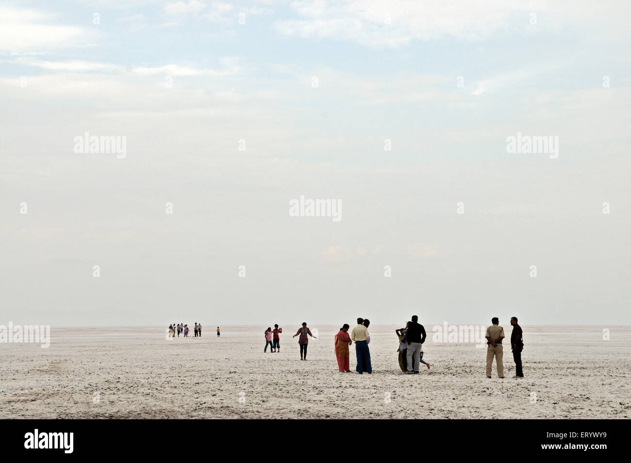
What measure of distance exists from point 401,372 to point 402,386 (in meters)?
4.61

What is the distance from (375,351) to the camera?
42.6 meters

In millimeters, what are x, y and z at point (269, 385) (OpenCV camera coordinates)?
(-1352, 4502, 20453)

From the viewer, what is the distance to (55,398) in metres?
18.0

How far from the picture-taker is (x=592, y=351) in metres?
42.8

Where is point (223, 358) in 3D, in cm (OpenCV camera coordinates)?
(-448, 617, 3416)

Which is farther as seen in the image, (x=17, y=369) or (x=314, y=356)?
(x=314, y=356)

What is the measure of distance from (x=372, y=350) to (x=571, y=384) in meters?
23.2

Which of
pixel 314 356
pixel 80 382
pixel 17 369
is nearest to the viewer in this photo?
pixel 80 382

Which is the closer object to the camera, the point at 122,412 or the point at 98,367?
the point at 122,412

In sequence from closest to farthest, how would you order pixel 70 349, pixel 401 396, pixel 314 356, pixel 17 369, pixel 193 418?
pixel 193 418
pixel 401 396
pixel 17 369
pixel 314 356
pixel 70 349

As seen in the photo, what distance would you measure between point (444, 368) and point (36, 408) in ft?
50.7

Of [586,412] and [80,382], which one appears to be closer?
[586,412]

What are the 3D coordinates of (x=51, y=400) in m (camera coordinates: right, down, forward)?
(-6.64, 4.25, 17.62)

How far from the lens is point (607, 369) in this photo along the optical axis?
27.0 m

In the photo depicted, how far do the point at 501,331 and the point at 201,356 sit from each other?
18680 mm

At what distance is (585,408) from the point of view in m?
16.0

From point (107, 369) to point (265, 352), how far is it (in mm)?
12284

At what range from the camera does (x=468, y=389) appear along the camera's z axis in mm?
19297

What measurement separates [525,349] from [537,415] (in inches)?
1237

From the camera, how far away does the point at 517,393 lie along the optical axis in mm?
18391

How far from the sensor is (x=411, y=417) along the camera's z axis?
15.0 meters

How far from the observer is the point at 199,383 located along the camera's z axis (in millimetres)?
21281
